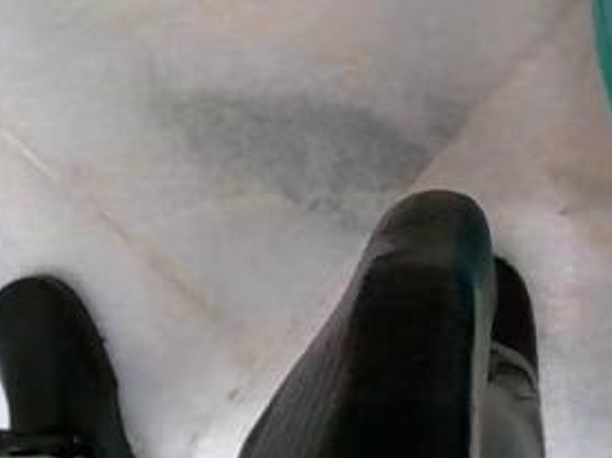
Prompt: What depth would a depth sensor at the camera report for the surface at (x=119, y=330)? [centimeters] A rough figure will do.
Response: approximately 66 cm

Prompt: Guess how far the surface at (x=308, y=105) is from the lens. [centimeters] A rough figure will do.
Response: approximately 63 cm

Prompt: Report the depth value at the surface at (x=492, y=141). [centimeters] A rough figure will do.
Response: approximately 60 cm

Prompt: What depth does the camera see the surface at (x=390, y=185) at? [centimeters] A rough figure will do.
Response: approximately 62 cm

Prompt: Depth estimate for the surface at (x=412, y=27), please. [centimeters] A rough figure will do.
Response: approximately 62 cm

Prompt: Where along the depth axis is the surface at (x=54, y=339), counting from the camera? [centimeters] A rough figure will do.
Response: approximately 63 cm

